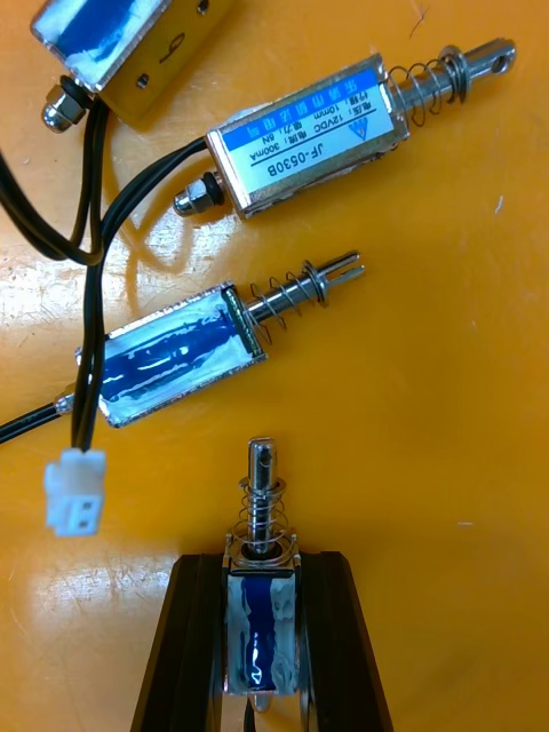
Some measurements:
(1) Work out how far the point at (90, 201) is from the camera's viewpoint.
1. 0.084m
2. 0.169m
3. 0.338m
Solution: 1. 0.084m
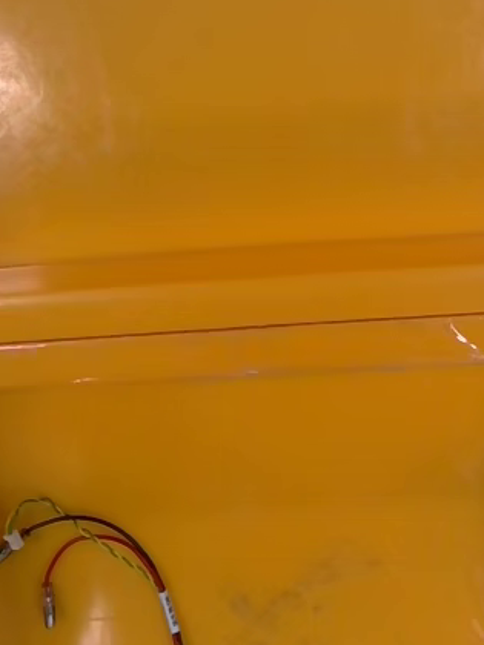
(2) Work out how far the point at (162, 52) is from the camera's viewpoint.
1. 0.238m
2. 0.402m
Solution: 1. 0.238m
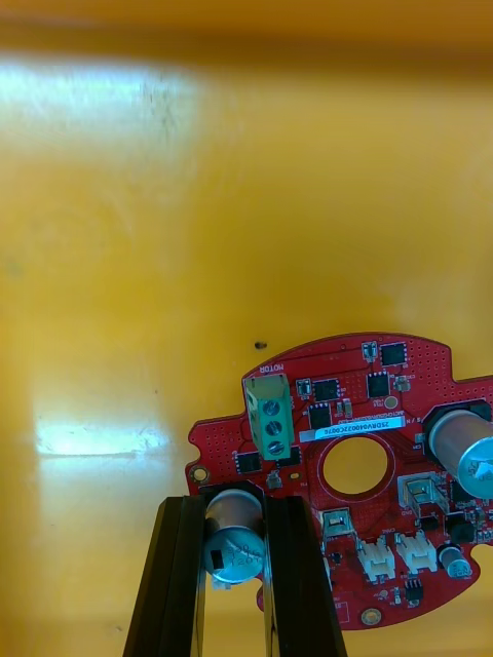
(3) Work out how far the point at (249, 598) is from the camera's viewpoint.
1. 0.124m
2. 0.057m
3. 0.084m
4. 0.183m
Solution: 4. 0.183m
